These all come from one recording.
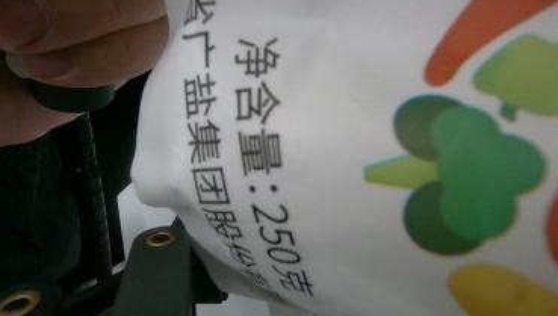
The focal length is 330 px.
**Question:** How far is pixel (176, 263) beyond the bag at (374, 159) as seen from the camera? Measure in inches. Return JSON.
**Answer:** {"result_in": 1.0}

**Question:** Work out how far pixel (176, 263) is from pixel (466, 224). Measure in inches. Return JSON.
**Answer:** {"result_in": 2.6}

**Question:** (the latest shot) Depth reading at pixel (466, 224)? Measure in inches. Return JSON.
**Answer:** {"result_in": 2.0}

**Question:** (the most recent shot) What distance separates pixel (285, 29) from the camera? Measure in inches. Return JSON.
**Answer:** {"result_in": 2.4}

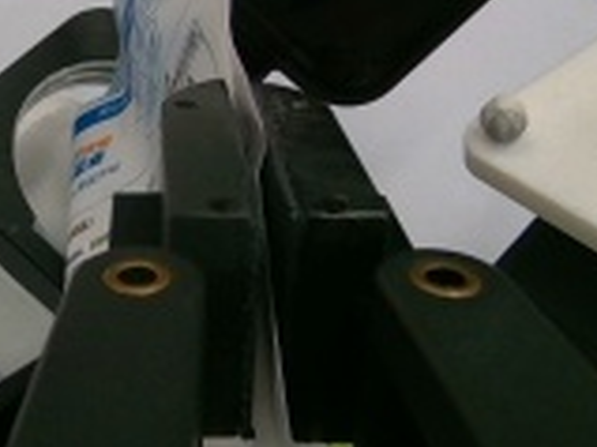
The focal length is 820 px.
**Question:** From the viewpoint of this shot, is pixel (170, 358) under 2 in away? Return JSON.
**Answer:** {"result": false}

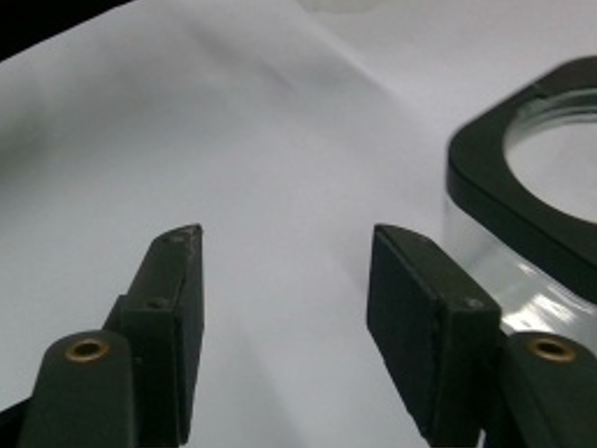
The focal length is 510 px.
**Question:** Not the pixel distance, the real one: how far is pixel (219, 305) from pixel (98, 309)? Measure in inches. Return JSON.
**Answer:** {"result_in": 2.4}

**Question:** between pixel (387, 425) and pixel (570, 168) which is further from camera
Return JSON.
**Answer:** {"result": "pixel (570, 168)"}

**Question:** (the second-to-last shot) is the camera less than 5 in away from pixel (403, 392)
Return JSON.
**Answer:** {"result": true}

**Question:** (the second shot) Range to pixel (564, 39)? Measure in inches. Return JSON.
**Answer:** {"result_in": 17.8}

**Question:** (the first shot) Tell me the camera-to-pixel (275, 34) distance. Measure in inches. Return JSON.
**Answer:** {"result_in": 2.4}

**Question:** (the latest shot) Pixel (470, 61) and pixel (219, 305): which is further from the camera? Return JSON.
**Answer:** {"result": "pixel (470, 61)"}

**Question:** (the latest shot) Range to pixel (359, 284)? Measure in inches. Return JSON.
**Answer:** {"result_in": 8.9}

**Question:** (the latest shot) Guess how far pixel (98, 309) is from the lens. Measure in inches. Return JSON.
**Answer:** {"result_in": 9.4}

